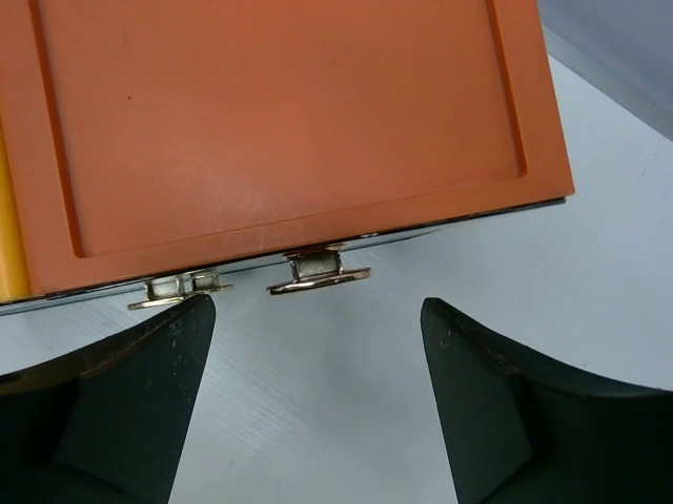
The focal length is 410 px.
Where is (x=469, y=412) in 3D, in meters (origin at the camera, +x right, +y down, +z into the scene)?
(0.033, 0.037, 0.099)

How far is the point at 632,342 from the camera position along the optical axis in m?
0.36

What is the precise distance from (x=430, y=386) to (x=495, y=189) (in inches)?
10.59

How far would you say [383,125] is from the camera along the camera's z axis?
0.12 meters

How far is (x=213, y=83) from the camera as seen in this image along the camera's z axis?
0.12 meters

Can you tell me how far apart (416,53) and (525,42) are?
0.106ft

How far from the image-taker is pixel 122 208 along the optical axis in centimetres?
11.7

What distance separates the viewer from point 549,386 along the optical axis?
2.67 inches

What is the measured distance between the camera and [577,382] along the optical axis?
0.235 feet

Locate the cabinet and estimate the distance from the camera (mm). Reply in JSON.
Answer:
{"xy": [284, 126], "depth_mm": 120}

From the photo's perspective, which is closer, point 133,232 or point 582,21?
point 133,232

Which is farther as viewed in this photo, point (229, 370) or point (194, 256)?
point (229, 370)

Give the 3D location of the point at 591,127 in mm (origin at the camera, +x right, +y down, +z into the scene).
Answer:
(235, -119, 368)

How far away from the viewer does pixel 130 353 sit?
91 mm

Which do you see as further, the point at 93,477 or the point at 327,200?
the point at 327,200

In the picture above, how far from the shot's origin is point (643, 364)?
1.191ft

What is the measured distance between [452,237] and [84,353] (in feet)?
1.03
